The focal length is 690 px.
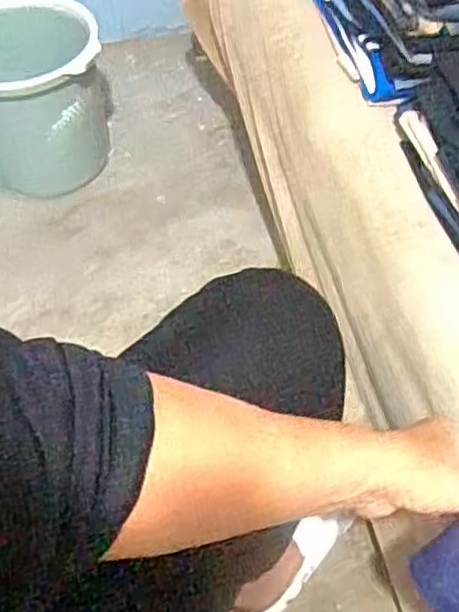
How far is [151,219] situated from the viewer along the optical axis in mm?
1171

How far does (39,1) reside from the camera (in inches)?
44.28

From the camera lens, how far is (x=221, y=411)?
1.389 ft

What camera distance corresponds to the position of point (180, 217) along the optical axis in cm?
116.7

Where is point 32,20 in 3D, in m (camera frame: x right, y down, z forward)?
(-0.306, -0.449, 1.095)

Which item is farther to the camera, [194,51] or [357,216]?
[194,51]

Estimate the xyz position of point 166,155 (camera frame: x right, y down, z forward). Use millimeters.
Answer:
(-112, -274, 1257)

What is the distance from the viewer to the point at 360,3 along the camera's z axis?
0.767 m

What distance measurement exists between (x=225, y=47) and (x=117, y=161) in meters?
0.335

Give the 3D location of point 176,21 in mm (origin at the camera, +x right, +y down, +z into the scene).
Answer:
(-110, -592, 1411)

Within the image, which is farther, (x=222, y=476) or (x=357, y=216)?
(x=357, y=216)

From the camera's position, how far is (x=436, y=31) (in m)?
0.684

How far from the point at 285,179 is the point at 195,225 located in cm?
27.8

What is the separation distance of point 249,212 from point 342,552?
536mm

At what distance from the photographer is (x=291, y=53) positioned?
84.4 cm

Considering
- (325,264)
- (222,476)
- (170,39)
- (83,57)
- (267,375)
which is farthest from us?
(170,39)

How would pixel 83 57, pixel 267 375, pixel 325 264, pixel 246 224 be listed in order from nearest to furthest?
pixel 267 375
pixel 325 264
pixel 83 57
pixel 246 224

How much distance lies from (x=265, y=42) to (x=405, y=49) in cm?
24.5

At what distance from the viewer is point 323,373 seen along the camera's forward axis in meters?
0.541

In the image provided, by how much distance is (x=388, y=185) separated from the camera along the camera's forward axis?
699 mm

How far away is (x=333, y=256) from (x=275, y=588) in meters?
0.355

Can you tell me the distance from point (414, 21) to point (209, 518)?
1.795ft

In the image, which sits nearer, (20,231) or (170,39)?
(20,231)
